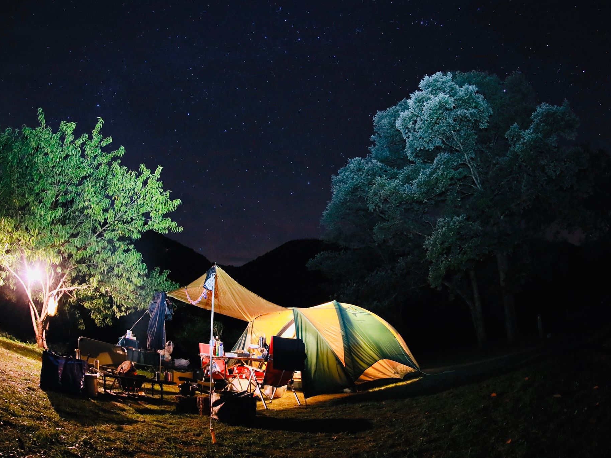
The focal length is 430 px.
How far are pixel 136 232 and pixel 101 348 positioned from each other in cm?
306

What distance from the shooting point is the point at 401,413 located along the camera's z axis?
647cm

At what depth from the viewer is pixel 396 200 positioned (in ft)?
50.2

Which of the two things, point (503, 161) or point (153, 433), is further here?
point (503, 161)

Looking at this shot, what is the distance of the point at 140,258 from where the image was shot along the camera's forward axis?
39.2 feet

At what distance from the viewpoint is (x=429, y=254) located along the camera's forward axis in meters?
13.8

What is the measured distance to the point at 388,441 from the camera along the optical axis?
16.8ft

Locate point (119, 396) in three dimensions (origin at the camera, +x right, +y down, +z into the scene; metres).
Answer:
(-3.25, 2.93, 7.54)

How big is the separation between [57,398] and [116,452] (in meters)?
2.04

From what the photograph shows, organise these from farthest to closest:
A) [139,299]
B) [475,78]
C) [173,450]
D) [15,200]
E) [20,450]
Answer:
[475,78] → [139,299] → [15,200] → [173,450] → [20,450]

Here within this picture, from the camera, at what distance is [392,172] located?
17095 millimetres

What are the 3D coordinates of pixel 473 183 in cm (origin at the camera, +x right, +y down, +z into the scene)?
(633, -170, 1646)

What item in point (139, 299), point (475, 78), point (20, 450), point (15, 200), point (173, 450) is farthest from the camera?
point (475, 78)

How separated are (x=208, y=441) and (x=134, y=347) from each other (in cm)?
652

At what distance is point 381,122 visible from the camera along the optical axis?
1814 centimetres

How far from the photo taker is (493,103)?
15.8m

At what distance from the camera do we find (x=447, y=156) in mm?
14087

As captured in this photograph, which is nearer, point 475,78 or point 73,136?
point 73,136

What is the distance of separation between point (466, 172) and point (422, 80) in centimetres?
352

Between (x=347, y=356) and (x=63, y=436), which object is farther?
(x=347, y=356)

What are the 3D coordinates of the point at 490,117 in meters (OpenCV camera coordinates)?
(6.69, -4.01, 15.76)

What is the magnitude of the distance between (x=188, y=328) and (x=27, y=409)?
12.9 meters

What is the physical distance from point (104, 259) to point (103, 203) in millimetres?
1536
